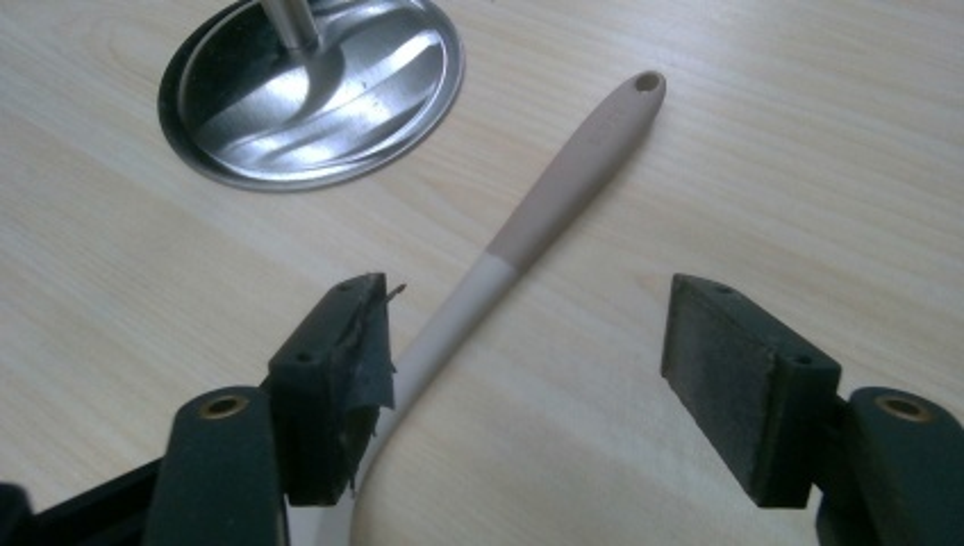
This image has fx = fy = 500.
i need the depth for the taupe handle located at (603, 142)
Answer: approximately 0.203 m
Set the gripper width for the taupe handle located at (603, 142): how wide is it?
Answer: approximately 0.021 m
